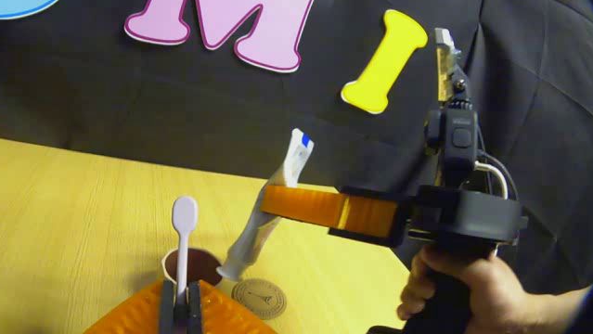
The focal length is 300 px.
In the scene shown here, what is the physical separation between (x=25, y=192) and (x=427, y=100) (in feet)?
3.340

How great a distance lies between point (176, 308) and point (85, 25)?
0.518 meters

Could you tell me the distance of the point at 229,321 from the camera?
10.2cm

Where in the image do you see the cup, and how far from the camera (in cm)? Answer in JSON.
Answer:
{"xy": [194, 265], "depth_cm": 33.9}

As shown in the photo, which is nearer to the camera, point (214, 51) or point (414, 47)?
point (214, 51)

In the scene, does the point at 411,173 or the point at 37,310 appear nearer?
the point at 37,310

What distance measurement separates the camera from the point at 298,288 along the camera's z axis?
0.486 metres

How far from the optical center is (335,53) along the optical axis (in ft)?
1.997

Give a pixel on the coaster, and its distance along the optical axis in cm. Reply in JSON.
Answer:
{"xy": [261, 298], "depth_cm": 42.7}

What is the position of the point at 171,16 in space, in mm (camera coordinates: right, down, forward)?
(-192, -299, 417)

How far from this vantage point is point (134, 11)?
0.381m

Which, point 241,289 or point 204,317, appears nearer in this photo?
point 204,317

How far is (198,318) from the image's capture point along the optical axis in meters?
0.100

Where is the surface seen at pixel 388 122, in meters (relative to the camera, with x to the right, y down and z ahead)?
(0.264, -0.130, 0.798)

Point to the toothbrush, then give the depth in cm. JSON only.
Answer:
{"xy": [184, 224], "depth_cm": 14.7}

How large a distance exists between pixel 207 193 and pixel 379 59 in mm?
540

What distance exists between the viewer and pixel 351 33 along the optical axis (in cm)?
59.4

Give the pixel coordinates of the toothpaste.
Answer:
(251, 240)

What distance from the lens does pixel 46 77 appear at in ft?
1.247

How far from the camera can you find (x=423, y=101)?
809 millimetres

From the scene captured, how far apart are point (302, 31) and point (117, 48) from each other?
1.177 ft
